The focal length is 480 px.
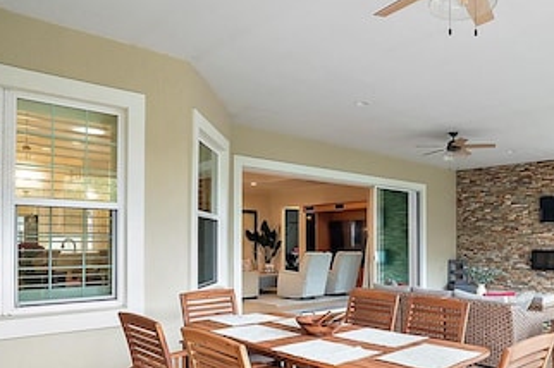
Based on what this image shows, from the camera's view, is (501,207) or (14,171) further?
(501,207)

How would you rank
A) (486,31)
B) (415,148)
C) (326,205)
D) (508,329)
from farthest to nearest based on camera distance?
1. (326,205)
2. (415,148)
3. (508,329)
4. (486,31)

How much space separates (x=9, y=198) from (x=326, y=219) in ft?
31.2

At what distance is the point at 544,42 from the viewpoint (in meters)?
3.62

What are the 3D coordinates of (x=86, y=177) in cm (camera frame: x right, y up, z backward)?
(-147, 1, -401)

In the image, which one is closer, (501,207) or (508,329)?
(508,329)

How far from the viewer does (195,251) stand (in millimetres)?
4443

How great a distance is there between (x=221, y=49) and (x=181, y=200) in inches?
51.4

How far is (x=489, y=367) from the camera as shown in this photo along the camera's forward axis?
14.5 feet

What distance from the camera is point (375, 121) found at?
6.20 m

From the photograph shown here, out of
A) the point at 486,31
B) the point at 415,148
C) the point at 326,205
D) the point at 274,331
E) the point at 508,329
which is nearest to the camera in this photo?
the point at 274,331

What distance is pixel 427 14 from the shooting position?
10.9ft

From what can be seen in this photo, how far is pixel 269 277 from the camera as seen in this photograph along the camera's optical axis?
10801 mm

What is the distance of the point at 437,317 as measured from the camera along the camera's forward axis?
2.89 m

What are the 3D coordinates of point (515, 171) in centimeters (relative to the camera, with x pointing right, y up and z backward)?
(468, 24, -893)

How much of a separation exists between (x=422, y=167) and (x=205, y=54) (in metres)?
6.04

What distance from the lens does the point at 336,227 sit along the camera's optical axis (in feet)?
41.2

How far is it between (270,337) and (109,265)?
1.88 meters

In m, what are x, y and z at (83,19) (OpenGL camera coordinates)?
(-1.34, 1.13, -3.80)

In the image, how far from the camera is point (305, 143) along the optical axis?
7.40 meters

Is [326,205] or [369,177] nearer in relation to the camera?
[369,177]

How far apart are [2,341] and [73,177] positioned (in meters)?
1.29

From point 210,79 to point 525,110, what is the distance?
3587mm
